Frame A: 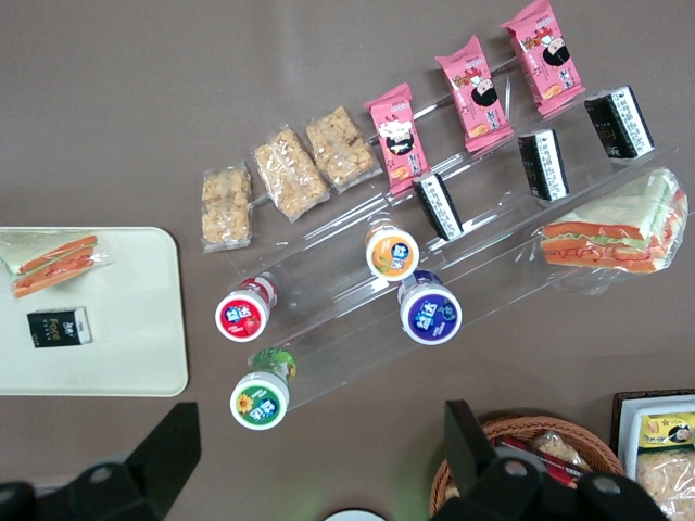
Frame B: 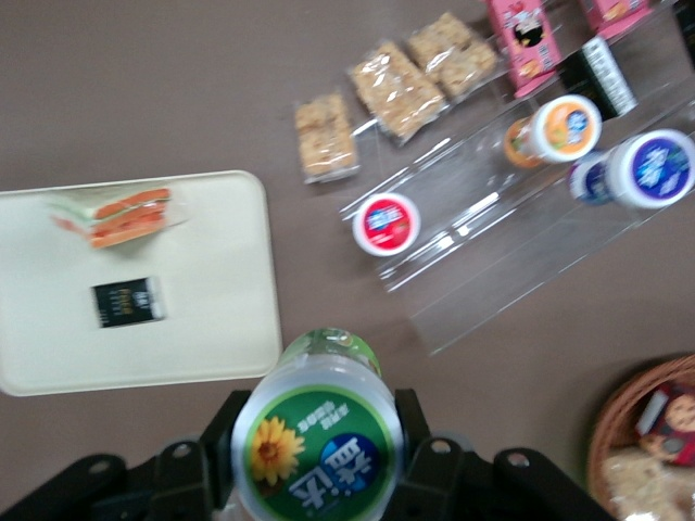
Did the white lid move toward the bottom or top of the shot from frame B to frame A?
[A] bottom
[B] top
[A]
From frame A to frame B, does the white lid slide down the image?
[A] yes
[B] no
[B]
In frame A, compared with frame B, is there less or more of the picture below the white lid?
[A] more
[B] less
[B]
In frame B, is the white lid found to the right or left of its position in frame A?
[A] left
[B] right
[B]
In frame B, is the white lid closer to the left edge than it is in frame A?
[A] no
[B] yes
[A]
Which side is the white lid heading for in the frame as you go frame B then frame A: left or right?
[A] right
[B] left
[B]
